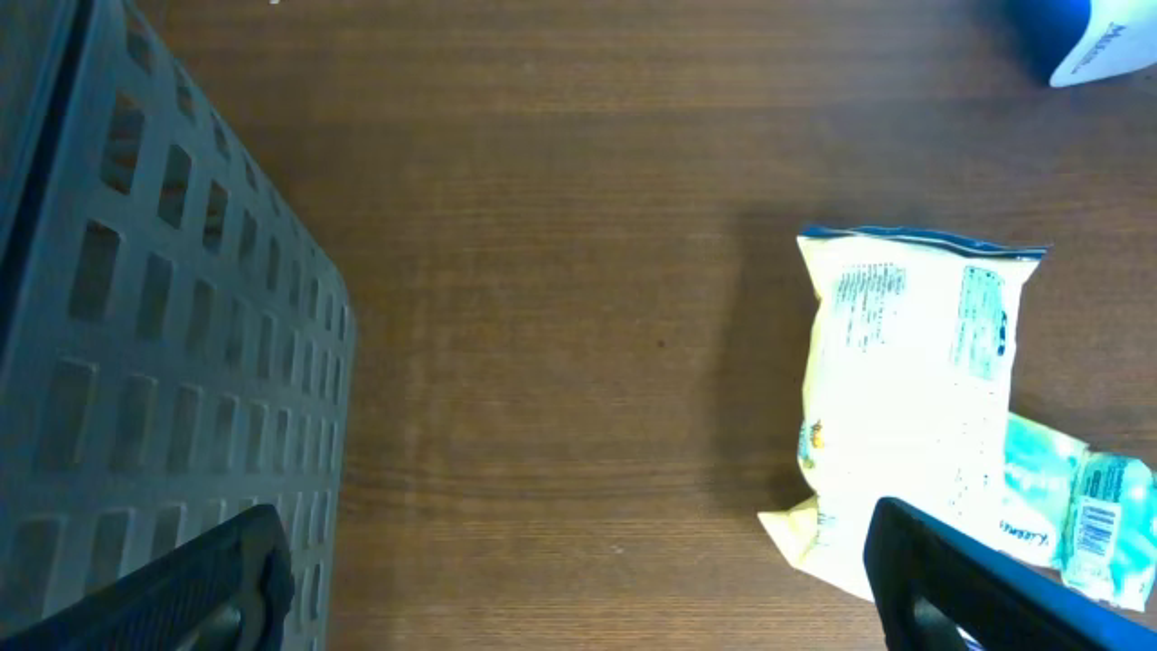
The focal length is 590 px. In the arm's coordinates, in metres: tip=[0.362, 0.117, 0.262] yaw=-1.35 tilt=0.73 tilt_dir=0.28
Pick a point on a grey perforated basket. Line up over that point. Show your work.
Grey perforated basket: pixel (178, 317)
Where the gripper would land: (600, 502)
Gap right in the image ≈ -0.129 m
Gap up in the image ≈ 0.058 m
Image right, in the arm's axes = (cos(yaw), sin(yaw)) = (cos(-1.35), sin(-1.35)) = (0.219, -0.976)
Image up, in the arm's axes = (-sin(yaw), cos(yaw)) = (0.976, 0.219)
Move = gap right × image right + gap up × image up = -0.129 × (0.219, -0.976) + 0.058 × (0.976, 0.219) = (0.028, 0.139) m
Goal = tip + move = (0.362, 0.117) + (0.028, 0.139) = (0.390, 0.256) m
Length of the move = √(0.028² + 0.139²) = 0.142 m
Lined up already (within 0.02 m)? 0.142 ≥ 0.02, so no
